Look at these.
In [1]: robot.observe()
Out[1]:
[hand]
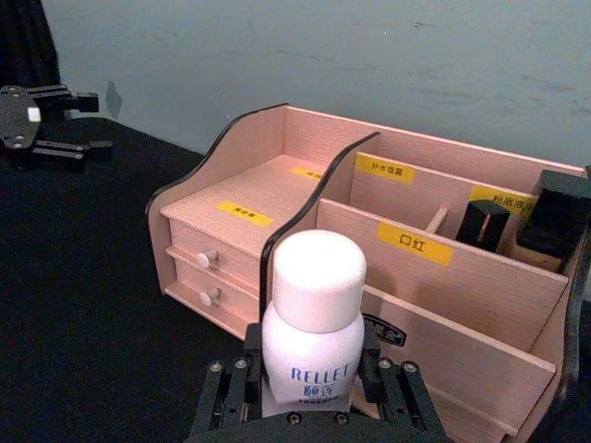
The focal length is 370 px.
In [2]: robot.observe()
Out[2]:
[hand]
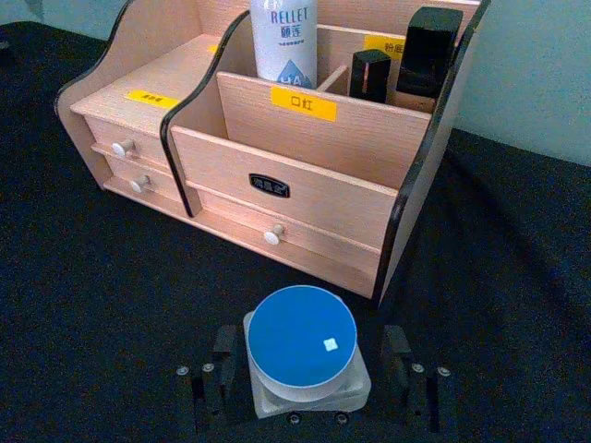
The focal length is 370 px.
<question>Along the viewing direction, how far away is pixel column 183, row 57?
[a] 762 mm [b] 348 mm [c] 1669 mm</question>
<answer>b</answer>
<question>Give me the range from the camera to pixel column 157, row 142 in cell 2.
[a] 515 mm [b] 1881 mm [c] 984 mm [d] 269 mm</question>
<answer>d</answer>
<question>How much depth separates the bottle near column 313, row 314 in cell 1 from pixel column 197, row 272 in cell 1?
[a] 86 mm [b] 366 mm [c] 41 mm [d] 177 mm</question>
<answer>d</answer>
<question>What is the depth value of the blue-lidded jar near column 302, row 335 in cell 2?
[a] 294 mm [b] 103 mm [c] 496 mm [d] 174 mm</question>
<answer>d</answer>
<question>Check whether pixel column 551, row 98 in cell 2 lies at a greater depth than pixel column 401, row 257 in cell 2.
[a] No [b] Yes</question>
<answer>b</answer>
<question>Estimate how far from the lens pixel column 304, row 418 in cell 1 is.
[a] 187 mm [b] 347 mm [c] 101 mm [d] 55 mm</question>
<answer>c</answer>
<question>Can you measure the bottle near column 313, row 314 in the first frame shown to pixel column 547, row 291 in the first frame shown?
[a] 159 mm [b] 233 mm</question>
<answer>a</answer>
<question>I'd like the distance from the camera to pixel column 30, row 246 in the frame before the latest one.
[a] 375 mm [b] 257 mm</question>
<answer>a</answer>
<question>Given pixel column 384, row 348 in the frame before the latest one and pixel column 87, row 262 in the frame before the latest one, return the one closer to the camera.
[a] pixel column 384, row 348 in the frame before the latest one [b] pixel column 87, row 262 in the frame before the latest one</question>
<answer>a</answer>
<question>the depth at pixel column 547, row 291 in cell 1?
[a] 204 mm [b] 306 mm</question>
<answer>a</answer>
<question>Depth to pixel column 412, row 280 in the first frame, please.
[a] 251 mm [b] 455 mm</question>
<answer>a</answer>
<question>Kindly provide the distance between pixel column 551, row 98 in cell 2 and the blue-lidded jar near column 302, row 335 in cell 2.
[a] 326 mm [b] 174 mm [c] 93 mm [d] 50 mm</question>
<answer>a</answer>
